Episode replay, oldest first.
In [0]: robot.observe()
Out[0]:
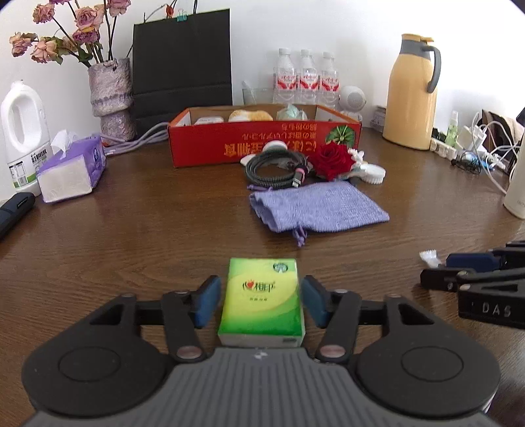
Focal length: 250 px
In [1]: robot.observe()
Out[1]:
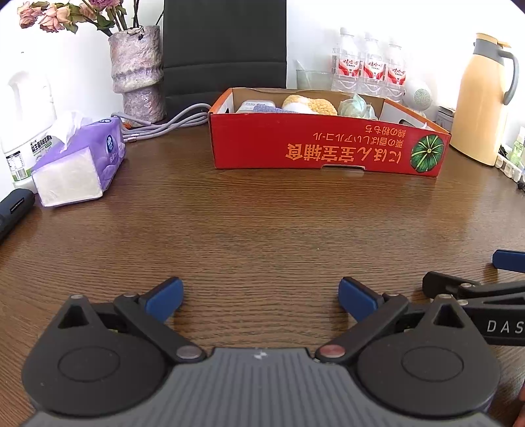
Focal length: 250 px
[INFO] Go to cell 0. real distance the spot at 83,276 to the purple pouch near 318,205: 24.7 cm
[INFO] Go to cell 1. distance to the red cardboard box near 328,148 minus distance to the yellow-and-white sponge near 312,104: -12.2 cm
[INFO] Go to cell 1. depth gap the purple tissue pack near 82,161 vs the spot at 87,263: 4.3 cm
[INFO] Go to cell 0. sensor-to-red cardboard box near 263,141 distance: 37.6 cm
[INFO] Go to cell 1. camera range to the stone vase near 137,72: 40.3 cm
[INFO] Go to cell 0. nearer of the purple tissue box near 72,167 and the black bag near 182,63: the purple tissue box
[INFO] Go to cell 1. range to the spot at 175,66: 40.8 cm
